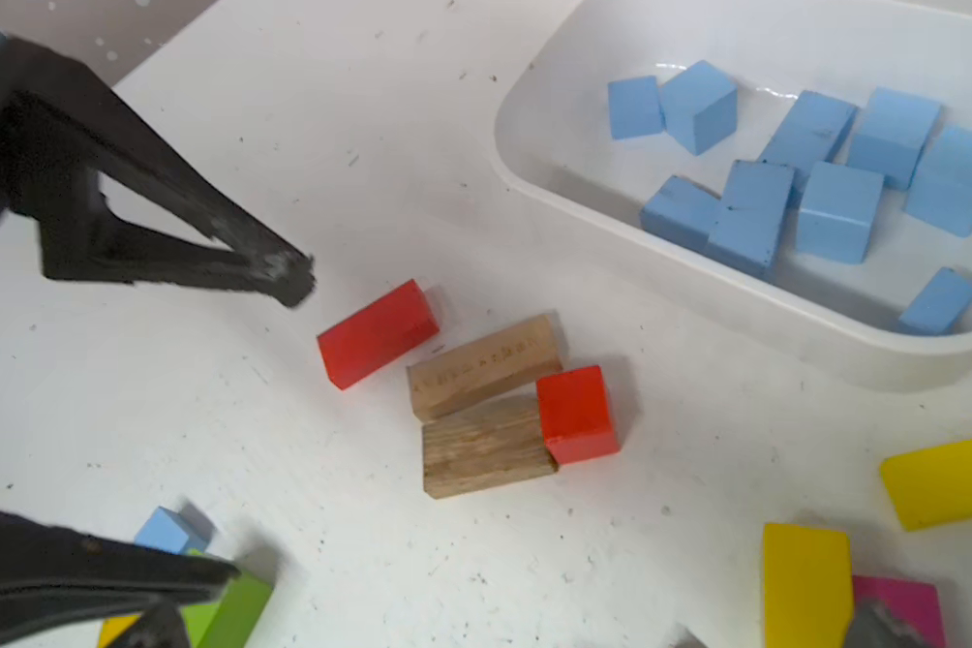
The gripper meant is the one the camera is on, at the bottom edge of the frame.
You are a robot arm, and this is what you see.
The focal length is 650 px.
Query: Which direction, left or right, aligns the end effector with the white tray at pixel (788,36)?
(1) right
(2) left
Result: (1)
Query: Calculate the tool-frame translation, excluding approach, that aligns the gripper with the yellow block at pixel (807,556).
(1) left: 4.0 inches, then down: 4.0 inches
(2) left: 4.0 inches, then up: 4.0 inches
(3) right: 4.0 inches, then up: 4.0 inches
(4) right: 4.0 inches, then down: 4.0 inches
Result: (4)
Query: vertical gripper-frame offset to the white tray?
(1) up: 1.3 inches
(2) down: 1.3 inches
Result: (1)
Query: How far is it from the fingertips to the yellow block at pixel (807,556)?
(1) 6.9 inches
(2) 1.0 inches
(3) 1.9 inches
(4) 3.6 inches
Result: (1)
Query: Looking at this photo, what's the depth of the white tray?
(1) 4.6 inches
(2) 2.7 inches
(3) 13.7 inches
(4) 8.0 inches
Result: (3)
